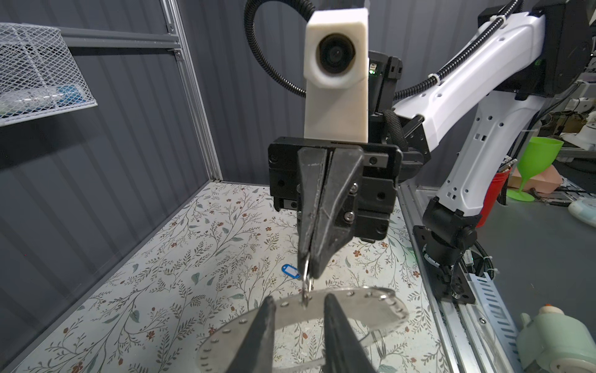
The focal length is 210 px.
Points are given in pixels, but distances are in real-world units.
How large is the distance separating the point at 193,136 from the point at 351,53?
2.610ft

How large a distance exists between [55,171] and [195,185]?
40.9 centimetres

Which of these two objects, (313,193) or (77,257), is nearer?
(313,193)

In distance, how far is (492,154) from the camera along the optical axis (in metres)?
0.334

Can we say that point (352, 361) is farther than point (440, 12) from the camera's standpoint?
No

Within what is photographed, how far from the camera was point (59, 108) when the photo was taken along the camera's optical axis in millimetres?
322

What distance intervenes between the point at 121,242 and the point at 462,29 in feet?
3.330

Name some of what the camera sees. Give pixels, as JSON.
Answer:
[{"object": "keyring", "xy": [290, 271]}]

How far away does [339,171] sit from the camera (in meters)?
0.132

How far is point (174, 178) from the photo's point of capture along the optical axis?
2.344 ft

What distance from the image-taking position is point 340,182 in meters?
0.126

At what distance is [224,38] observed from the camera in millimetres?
645

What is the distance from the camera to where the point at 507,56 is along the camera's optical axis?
249 millimetres

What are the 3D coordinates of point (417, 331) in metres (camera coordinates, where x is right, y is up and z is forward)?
(0.212, -0.239, 0.370)

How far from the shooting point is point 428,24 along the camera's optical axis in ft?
1.735

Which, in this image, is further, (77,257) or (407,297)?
(77,257)

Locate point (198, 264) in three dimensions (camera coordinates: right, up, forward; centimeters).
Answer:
(-24.2, -17.8, 51.0)

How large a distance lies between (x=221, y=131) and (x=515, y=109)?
80.1cm
